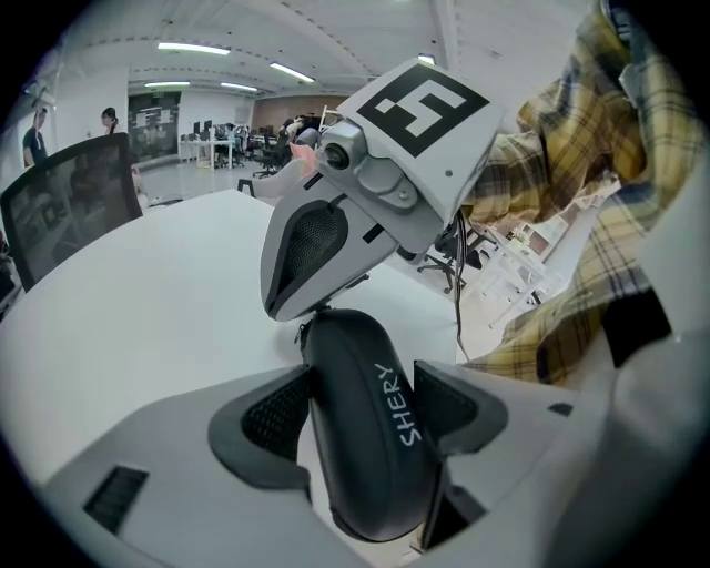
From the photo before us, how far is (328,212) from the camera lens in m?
0.115

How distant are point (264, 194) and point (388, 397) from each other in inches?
51.07

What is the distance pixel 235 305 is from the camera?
6.02 inches

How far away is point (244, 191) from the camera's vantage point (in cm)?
93.1

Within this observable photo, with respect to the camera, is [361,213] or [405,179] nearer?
[405,179]

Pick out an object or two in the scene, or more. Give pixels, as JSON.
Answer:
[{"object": "glasses case", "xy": [366, 433]}]

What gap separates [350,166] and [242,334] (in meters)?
0.162

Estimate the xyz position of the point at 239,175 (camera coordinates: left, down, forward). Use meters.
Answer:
(2.481, -2.222, 2.723)

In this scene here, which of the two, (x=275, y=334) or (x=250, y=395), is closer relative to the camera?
(x=250, y=395)

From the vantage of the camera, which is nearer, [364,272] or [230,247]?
[364,272]

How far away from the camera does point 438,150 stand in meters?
0.061

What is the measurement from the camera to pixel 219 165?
9.768ft

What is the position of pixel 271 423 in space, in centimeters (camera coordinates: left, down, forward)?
(4.6, 7.5, 6.7)

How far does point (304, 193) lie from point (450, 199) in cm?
10.1

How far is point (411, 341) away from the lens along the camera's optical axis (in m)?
0.194

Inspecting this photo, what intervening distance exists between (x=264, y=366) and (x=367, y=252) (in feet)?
0.407

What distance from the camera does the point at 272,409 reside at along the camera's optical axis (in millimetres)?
69

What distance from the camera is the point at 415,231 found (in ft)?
0.295
